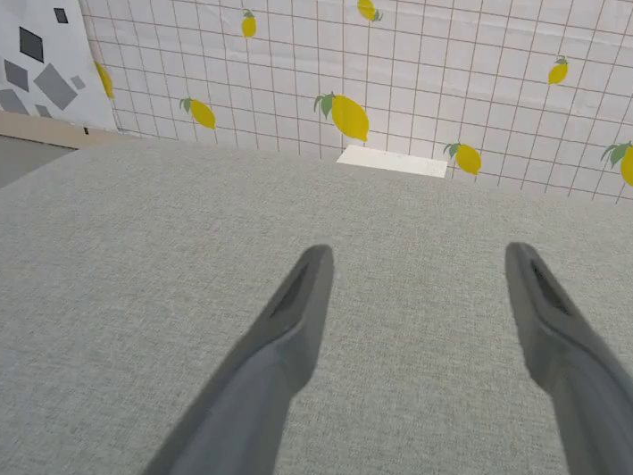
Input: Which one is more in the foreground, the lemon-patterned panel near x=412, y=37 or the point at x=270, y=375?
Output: point at x=270, y=375
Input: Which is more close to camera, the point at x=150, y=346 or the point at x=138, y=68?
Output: point at x=150, y=346
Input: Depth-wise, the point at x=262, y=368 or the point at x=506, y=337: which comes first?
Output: point at x=262, y=368
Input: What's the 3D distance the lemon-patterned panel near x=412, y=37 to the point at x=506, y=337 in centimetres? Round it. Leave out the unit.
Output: 70
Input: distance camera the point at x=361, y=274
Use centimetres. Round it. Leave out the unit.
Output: 27
